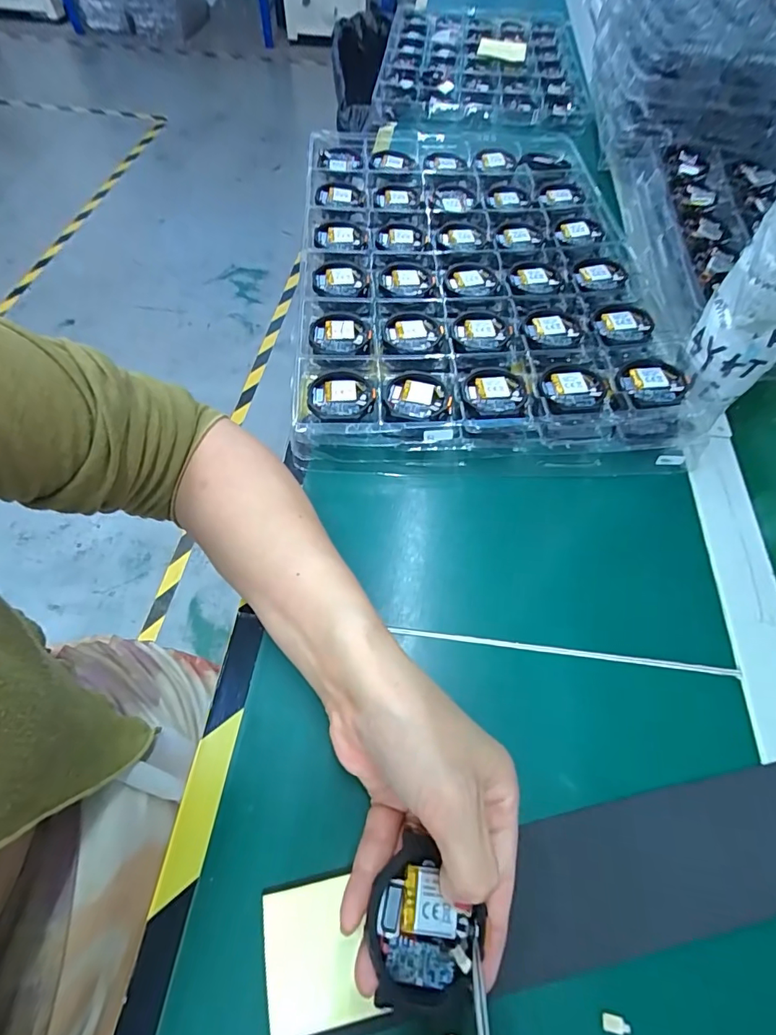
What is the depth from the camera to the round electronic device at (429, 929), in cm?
18.3
